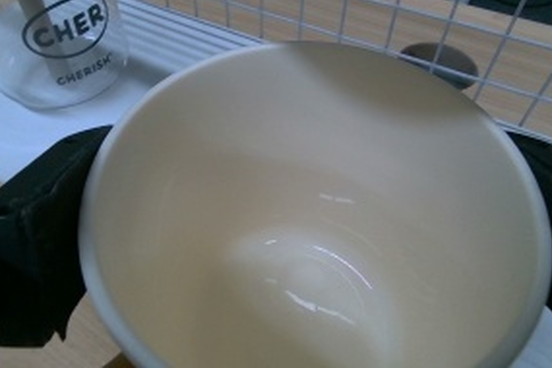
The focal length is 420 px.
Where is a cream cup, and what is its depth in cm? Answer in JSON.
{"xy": [310, 214], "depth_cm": 12.0}
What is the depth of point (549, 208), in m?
0.07
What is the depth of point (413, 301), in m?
0.10
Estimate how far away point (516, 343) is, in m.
0.06
